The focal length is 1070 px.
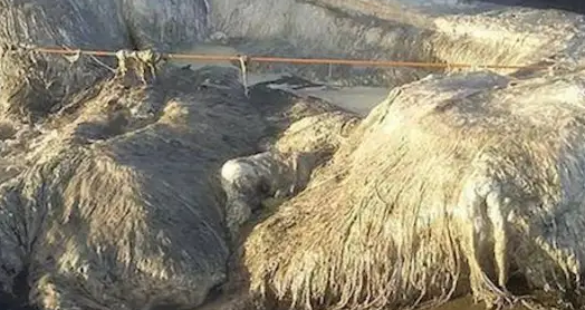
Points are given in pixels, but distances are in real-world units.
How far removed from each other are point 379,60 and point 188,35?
1.60 meters

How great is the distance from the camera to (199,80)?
25.3ft

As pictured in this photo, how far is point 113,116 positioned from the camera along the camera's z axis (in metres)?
7.20

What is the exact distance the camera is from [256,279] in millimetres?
5637

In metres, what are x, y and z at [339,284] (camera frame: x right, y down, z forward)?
(0.24, 0.66, 5.46)

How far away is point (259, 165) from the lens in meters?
6.19

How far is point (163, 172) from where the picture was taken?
6221mm

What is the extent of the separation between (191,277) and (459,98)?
1709 millimetres

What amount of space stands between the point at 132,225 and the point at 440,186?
1.69m

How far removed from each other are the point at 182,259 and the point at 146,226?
0.28 meters

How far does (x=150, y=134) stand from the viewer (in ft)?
21.8

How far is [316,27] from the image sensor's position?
8056mm

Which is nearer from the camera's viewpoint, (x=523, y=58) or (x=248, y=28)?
(x=523, y=58)

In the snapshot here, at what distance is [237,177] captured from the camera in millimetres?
6105

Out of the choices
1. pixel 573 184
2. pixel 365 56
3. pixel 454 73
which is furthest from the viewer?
pixel 365 56

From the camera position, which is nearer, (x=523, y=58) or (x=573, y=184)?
(x=573, y=184)

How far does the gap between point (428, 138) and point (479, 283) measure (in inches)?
30.9

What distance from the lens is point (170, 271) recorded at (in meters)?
5.64

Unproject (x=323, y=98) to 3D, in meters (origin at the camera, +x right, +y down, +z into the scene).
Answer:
(0.22, -0.40, 7.60)

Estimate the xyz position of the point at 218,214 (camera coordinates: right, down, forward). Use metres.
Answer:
(-0.42, 0.34, 6.07)

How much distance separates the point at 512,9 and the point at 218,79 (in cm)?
216

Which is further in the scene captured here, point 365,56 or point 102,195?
point 365,56

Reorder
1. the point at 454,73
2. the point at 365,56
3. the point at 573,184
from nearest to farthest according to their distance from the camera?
the point at 573,184, the point at 454,73, the point at 365,56
